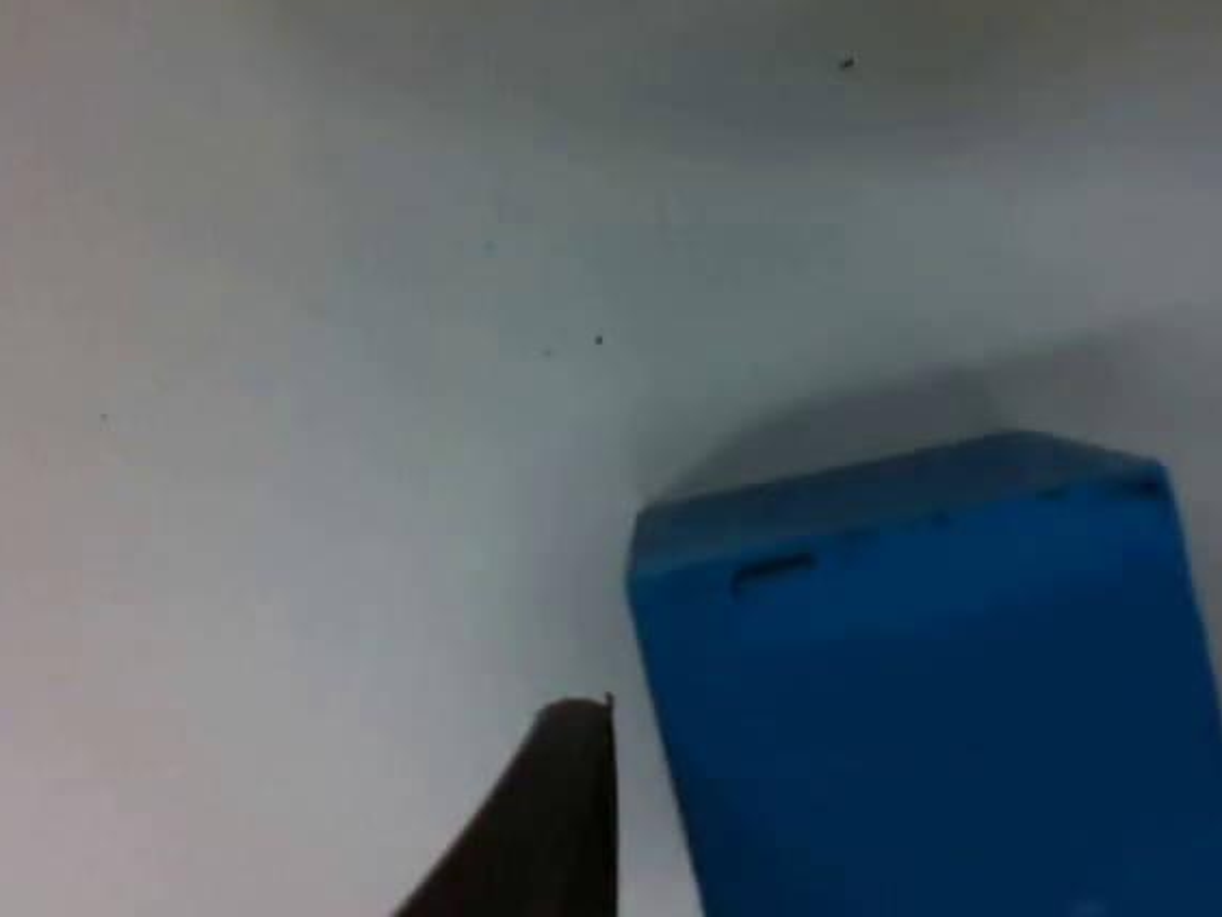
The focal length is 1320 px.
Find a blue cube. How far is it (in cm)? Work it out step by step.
Position in the image: (943, 690)
Edges: (668, 766), (1208, 659)
Apparent size = sqrt((1208 - 668)**2 + (766 - 659)**2) = 550 px
Actual size ~ 4.9 cm
Distance = focal length * actual size / apparent size = 1320 * 4.9 / 550 = 11.8 cm
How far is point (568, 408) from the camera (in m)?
0.17
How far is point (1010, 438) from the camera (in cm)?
16.1
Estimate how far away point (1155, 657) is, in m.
0.12
